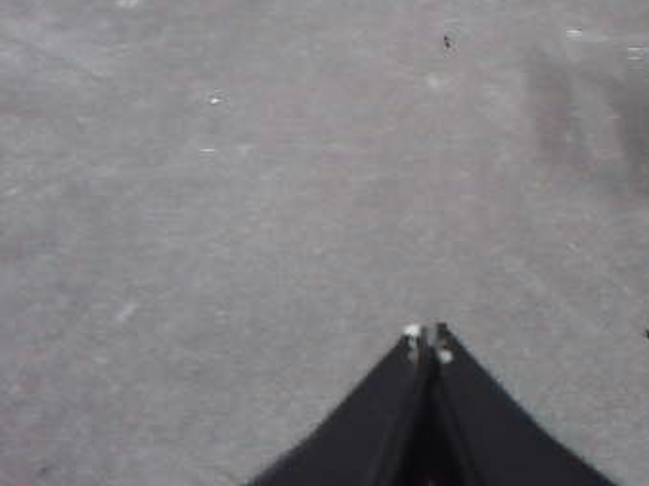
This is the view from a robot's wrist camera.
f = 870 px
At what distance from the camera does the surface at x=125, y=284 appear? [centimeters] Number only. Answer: 34.2
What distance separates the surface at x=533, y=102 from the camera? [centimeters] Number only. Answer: 43.9
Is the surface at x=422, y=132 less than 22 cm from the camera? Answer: no
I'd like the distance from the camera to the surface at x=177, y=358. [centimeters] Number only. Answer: 30.8
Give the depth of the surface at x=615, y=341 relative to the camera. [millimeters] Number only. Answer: 298
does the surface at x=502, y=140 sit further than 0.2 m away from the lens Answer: yes
